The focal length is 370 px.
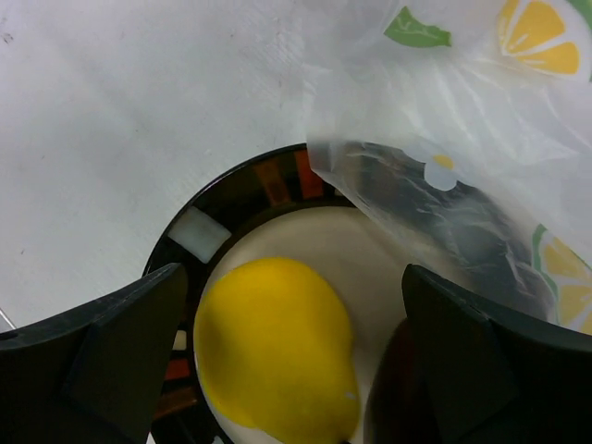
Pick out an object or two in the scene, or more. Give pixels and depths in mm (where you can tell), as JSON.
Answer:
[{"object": "plate", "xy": [231, 199], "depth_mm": 192}, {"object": "yellow fruit", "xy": [273, 361]}]

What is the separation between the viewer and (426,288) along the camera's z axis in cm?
12.2

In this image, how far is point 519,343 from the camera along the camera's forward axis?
7.1 centimetres

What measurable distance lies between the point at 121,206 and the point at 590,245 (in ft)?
0.849

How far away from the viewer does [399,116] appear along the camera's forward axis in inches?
7.46

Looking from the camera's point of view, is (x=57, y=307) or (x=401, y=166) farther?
(x=57, y=307)

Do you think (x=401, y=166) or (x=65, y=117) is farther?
(x=65, y=117)

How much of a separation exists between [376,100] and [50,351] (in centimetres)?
17.7

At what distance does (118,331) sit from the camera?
9.3 centimetres

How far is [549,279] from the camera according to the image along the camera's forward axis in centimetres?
17.7

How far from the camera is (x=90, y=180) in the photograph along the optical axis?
0.231m

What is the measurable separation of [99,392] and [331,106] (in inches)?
6.57

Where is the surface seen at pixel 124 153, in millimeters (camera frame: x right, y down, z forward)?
(-105, -42, 226)

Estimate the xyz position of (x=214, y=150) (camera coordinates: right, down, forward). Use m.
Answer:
(-0.046, -0.041, 0.214)

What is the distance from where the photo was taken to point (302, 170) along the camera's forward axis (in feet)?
0.607

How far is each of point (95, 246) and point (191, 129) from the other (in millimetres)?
98

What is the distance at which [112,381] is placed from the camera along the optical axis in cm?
9.1

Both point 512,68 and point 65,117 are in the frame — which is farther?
point 65,117
